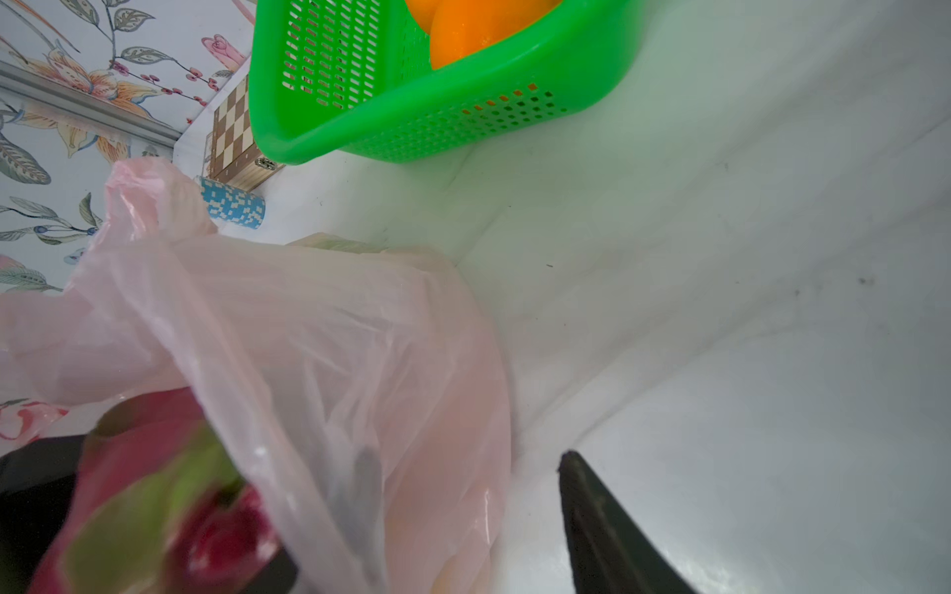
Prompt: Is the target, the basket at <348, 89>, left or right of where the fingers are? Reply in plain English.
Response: Left, no doubt.

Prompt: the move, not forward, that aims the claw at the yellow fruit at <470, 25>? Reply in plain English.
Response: Move the gripper 0.6 centimeters right and 11.7 centimeters up.

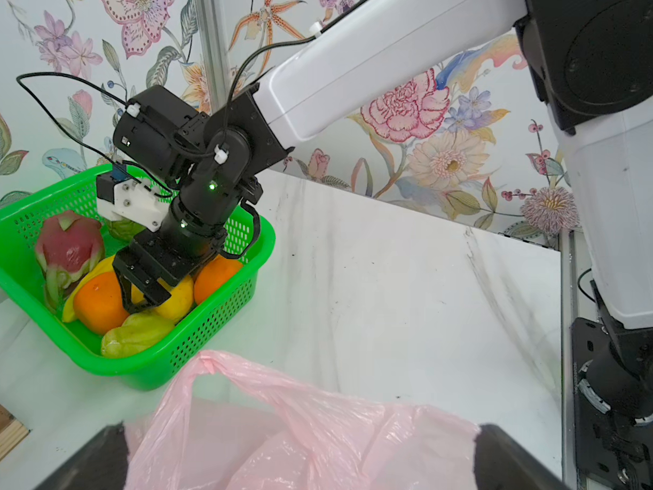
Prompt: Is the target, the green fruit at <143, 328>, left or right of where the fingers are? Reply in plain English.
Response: Left, no doubt.

